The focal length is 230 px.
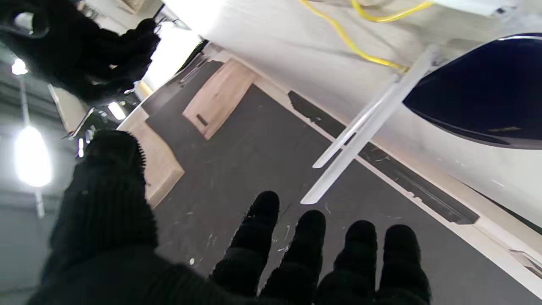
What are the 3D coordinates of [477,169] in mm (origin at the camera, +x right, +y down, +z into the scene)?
(351, 25, 387)

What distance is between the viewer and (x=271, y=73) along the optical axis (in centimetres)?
73.1

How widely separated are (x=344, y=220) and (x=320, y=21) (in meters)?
0.474

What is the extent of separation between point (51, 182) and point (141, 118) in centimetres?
237.2

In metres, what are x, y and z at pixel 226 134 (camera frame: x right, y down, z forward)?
(-0.166, -0.078, 0.879)

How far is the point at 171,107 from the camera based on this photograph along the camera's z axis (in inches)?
42.52

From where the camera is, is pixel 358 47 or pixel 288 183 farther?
pixel 288 183

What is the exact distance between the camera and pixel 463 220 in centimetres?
50.0

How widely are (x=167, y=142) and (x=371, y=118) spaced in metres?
0.950

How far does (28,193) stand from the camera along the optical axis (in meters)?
2.324

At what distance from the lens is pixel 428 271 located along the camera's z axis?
19.77 inches

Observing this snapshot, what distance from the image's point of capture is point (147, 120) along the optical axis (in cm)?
112.9

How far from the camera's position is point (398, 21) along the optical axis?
0.228m

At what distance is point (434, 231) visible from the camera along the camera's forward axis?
1.697ft

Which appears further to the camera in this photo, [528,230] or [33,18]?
[528,230]

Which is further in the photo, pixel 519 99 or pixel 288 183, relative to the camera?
pixel 288 183

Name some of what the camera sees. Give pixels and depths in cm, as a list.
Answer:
- antenna (364, 127): 23.3 cm

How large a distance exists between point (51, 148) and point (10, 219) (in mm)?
1045
